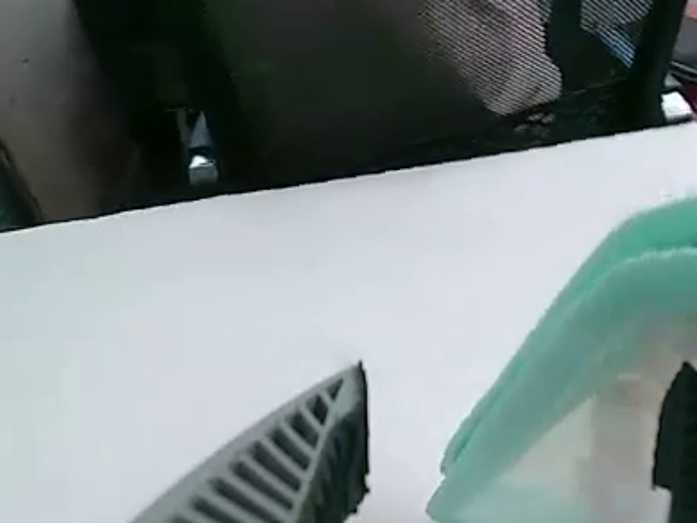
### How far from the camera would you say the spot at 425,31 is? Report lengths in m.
0.705 m

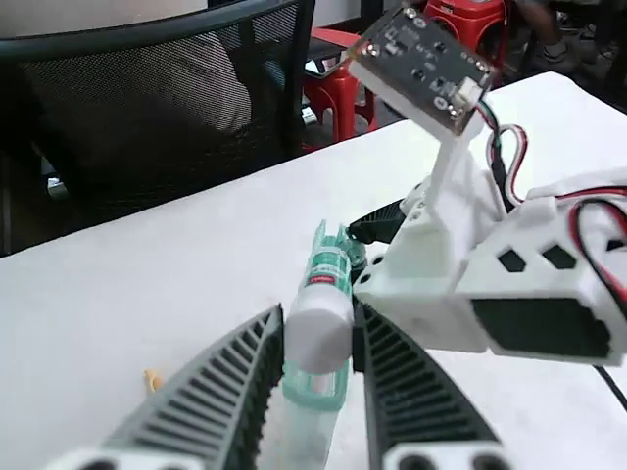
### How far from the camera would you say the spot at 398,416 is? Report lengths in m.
0.089 m

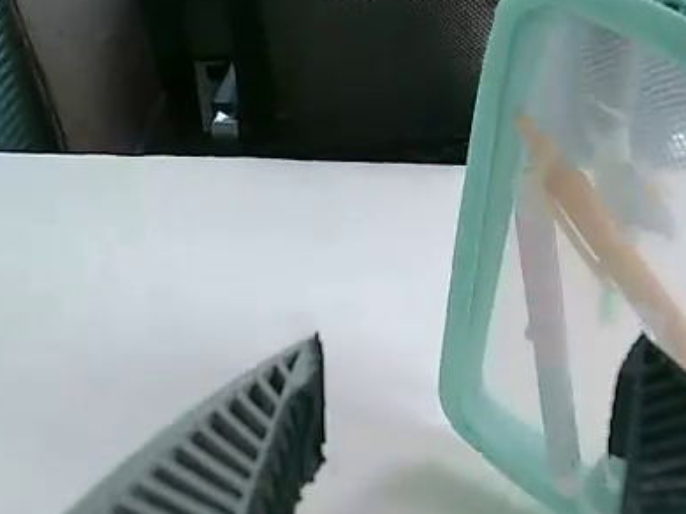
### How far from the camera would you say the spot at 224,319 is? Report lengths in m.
0.427 m

